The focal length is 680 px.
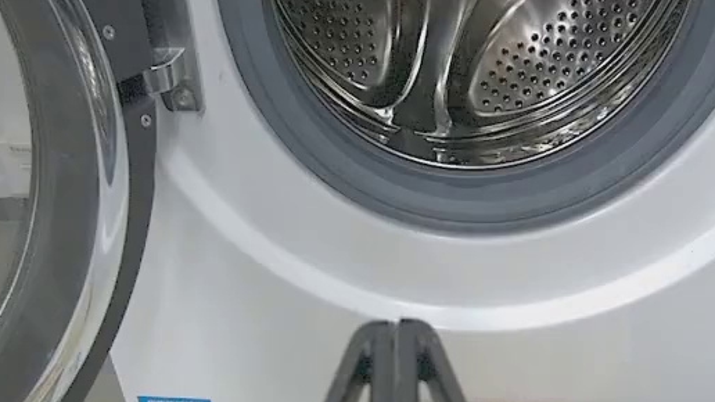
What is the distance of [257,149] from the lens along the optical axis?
1.653 ft

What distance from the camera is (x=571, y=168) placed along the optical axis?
48.6 cm

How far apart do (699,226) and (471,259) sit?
169 mm

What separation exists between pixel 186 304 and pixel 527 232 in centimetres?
27.6

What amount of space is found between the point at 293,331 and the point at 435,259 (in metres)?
0.132

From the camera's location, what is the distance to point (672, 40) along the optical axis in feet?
1.450

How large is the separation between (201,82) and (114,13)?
0.272ft

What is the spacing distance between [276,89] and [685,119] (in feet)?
0.905

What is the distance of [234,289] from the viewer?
21.28 inches

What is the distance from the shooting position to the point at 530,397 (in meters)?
0.559

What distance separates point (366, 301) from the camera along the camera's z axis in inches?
21.30

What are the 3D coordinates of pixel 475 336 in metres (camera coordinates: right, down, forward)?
(0.095, 0.109, 0.534)

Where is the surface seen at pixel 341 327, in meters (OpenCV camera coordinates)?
(-0.013, 0.103, 0.544)

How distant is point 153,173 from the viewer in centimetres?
45.7

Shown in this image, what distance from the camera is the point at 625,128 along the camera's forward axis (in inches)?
18.35

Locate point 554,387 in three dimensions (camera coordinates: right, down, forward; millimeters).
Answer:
(167, 158, 551)

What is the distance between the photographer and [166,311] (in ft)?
1.831

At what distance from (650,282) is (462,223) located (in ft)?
0.494
